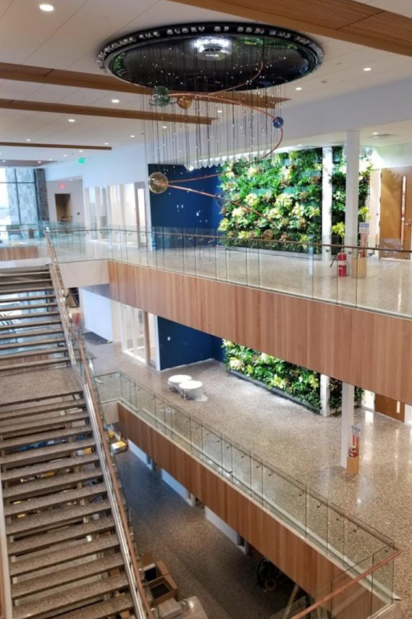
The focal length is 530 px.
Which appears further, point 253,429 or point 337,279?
point 253,429

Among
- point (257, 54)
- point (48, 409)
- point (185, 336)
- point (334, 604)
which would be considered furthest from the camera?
point (185, 336)

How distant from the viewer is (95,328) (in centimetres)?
2378

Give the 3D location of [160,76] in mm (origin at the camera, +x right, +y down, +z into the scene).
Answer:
(-714, -3642, 8287)

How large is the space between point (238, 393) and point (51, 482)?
27.4 ft

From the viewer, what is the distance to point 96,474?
8.26m

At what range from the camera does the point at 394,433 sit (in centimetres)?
1188

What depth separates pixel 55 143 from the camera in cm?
1732

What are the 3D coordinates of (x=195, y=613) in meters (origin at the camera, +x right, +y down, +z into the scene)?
(-0.21, 5.75, 9.94)

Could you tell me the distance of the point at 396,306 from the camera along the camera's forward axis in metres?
7.41

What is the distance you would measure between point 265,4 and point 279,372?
11329 mm

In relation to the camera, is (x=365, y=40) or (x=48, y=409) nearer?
(x=365, y=40)

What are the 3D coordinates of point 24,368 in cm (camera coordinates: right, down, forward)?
(-364, 118, 1055)

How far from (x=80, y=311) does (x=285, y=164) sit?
46.6 ft

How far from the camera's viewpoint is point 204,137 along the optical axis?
48.7 ft

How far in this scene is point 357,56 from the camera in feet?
24.7

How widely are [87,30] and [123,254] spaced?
9.50 m

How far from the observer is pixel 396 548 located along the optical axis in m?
6.99

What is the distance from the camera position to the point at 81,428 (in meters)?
8.85

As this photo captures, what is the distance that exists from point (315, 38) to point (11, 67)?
4474 mm

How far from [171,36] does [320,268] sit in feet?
14.1

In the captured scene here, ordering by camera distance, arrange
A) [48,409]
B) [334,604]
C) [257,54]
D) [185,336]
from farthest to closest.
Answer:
[185,336] → [48,409] → [257,54] → [334,604]
